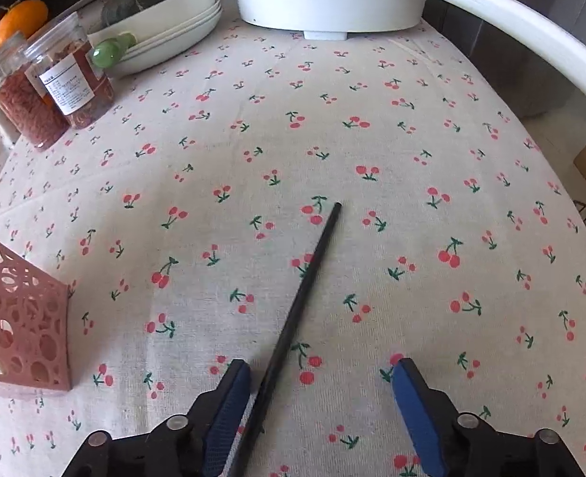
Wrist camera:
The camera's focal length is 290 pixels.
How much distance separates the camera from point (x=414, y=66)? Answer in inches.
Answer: Close to 8.7 inches.
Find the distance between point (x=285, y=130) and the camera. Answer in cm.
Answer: Roughly 18.4 centimeters.
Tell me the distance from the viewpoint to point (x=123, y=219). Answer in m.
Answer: Around 0.165 meters.
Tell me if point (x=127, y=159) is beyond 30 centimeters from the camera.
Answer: No.
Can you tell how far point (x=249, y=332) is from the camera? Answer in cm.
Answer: 12.5 centimeters or so.
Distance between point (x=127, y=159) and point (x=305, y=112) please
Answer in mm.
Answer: Looks like 133 millimeters.
